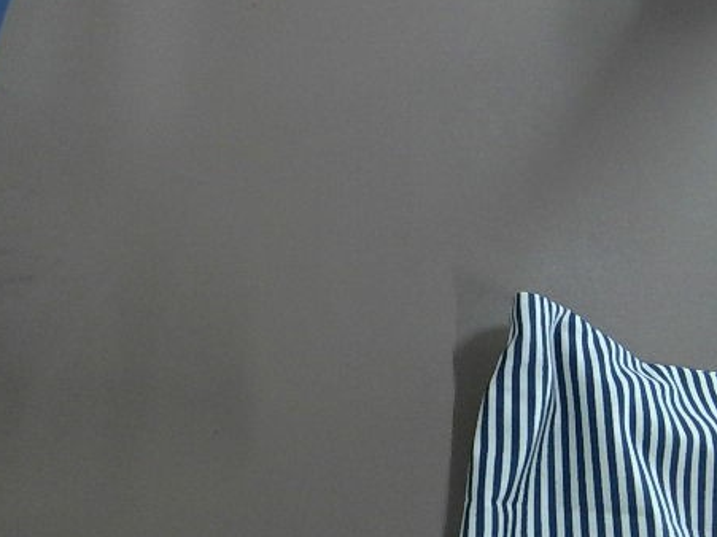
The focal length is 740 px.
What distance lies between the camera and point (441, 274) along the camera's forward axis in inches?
13.45

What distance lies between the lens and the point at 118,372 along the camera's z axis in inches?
11.73

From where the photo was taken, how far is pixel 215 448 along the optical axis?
0.959 ft

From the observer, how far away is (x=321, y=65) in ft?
1.235

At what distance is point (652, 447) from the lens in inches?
12.36

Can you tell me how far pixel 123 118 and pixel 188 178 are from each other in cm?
4.3

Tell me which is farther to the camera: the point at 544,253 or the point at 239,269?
the point at 544,253

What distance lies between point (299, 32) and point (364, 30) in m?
0.034

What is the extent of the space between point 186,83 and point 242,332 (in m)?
0.129

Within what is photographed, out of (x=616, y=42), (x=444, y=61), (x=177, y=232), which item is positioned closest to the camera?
(x=177, y=232)

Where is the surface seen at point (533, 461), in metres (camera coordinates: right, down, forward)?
(0.073, 0.081, 0.307)

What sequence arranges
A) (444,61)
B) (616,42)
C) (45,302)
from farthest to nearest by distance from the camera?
(616,42) → (444,61) → (45,302)

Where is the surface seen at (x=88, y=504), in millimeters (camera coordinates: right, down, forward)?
(-103, 90, 276)

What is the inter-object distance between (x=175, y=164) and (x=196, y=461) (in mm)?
136

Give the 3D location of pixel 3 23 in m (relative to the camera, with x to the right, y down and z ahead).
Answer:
(-0.170, -0.118, 0.355)

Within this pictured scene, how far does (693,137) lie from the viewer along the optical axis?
397 millimetres

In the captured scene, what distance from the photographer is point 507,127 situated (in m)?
0.380

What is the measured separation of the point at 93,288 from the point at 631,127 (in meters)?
0.280

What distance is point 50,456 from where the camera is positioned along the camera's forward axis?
0.920ft

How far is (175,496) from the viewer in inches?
11.12

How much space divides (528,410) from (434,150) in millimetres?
135

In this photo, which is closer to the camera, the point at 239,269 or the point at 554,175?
the point at 239,269

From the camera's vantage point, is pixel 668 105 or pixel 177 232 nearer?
pixel 177 232
